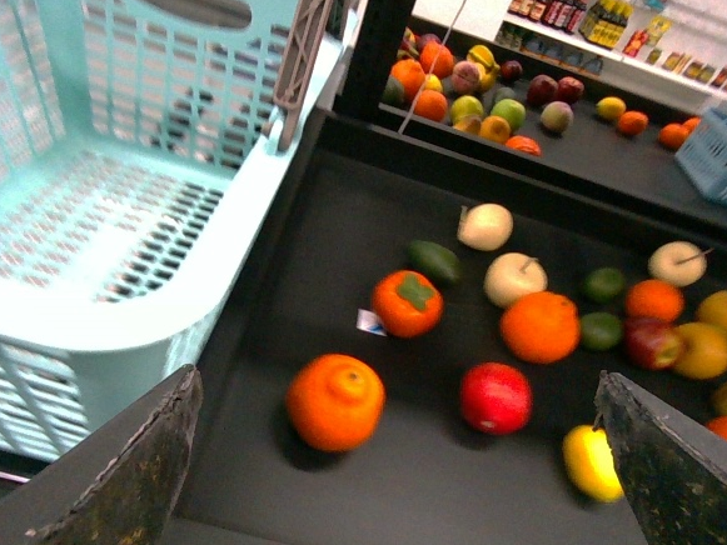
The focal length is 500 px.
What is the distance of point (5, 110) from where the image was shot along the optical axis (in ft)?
1.241

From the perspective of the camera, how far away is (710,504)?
73mm

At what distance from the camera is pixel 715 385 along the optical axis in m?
0.766

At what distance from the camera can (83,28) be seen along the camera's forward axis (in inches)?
15.92

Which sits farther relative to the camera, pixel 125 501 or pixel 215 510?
pixel 215 510

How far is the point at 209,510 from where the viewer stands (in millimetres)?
426

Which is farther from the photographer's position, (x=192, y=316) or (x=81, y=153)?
(x=81, y=153)

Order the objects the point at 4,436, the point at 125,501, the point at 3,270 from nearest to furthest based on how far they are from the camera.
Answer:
the point at 125,501 < the point at 4,436 < the point at 3,270

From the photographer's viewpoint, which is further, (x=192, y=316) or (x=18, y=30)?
(x=18, y=30)

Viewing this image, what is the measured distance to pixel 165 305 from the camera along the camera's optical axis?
0.501 ft

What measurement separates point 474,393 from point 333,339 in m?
0.176

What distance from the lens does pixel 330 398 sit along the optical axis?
46.1cm

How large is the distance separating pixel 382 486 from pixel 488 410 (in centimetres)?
14.1

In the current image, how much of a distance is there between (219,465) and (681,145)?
1659 mm

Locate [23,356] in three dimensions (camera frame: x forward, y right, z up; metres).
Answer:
(0.174, -0.122, -0.030)

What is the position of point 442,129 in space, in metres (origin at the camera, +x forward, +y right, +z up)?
(0.968, 0.151, 0.276)

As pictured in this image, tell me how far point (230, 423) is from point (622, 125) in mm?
1506

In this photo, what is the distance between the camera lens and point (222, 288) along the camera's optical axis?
164 millimetres

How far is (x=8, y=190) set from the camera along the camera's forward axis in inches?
15.48

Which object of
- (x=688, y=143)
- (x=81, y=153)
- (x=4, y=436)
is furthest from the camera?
(x=688, y=143)

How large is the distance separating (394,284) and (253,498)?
0.294 m

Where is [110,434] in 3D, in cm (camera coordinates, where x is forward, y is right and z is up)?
(7.5, -3.9, -2.5)

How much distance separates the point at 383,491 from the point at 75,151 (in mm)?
438
